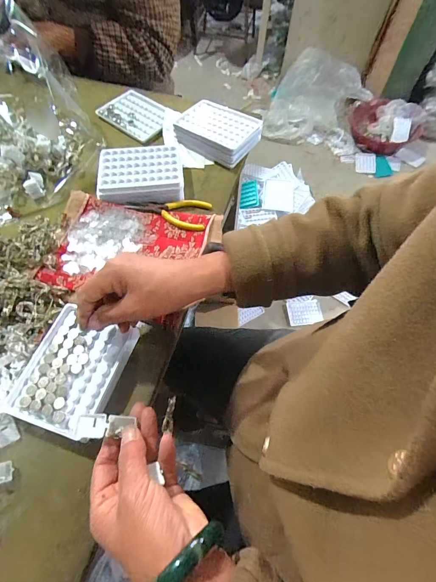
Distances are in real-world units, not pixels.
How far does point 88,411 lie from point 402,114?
191.5 cm

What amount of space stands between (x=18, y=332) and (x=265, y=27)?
8.636ft

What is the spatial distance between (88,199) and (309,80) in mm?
1654

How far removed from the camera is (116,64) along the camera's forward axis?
700 millimetres

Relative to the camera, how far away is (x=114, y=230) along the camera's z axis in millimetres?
437

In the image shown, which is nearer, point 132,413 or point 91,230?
point 132,413

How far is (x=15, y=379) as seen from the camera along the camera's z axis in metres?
0.349

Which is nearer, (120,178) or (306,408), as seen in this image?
(306,408)

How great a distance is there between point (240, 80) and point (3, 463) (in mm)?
2170

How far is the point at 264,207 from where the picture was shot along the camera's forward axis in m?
0.953

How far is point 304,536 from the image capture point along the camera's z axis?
198mm

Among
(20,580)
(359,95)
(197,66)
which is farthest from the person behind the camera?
(197,66)

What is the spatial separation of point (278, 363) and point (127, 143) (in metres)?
0.458

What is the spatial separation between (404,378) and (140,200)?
1.362 ft

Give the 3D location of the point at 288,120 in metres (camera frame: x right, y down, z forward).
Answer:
(0.365, -0.878, 1.604)

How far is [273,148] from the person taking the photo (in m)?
1.620

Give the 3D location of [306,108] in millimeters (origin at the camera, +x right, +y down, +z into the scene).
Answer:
(463, -956, 1631)

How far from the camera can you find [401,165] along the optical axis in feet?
5.130

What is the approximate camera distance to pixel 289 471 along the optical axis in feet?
0.650

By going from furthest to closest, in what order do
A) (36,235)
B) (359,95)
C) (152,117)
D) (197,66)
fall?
(197,66)
(359,95)
(152,117)
(36,235)

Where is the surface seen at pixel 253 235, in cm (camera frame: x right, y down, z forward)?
(3.5, -5.5, 30.7)

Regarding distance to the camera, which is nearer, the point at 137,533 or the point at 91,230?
the point at 137,533

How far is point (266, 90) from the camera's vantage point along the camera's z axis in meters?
1.924
